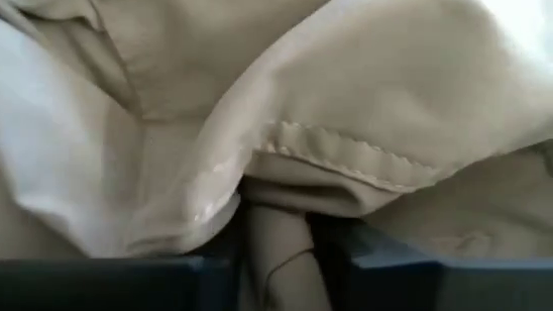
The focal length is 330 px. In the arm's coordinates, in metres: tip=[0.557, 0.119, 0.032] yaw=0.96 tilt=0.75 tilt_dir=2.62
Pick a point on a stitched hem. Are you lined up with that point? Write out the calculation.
Stitched hem: pixel (341, 153)
Spot straight below the gripper: (265, 190)
Gap right in the picture ≈ 0.018 m
Gap up in the picture ≈ 0.003 m
Picture right, in the arm's axes = (cos(yaw), sin(yaw)) = (cos(0.96), sin(0.96)) = (0.574, 0.819)
Picture up, in the arm's axes = (-sin(yaw), cos(yaw)) = (-0.819, 0.574)
Move = gap right × picture right + gap up × picture up = 0.018 × (0.574, 0.819) + 0.003 × (-0.819, 0.574) = (0.008, 0.016) m
Goal = tip + move = (0.557, 0.119) + (0.008, 0.016) = (0.565, 0.135) m
Length of the move = √(0.008² + 0.016²) = 0.018 m
Lined up (within 0.02 m)? 0.018 < 0.02, so yes
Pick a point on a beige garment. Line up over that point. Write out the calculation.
Beige garment: pixel (275, 239)
Spot straight below the gripper: (265, 190)
Gap right in the picture ≈ 0.002 m
Gap up in the picture ≈ -0.017 m
Picture right, in the arm's axes = (cos(yaw), sin(yaw)) = (cos(0.96), sin(0.96)) = (0.574, 0.819)
Picture up, in the arm's axes = (-sin(yaw), cos(yaw)) = (-0.819, 0.574)
Move = gap right × picture right + gap up × picture up = 0.002 × (0.574, 0.819) + (-0.017) × (-0.819, 0.574) = (0.015, -0.008) m
Goal = tip + move = (0.557, 0.119) + (0.015, -0.008) = (0.572, 0.111) m
Length of the move = √(0.015² + (-0.008)²) = 0.017 m
Already lined up (within 0.02 m)? 0.017 < 0.02, so yes
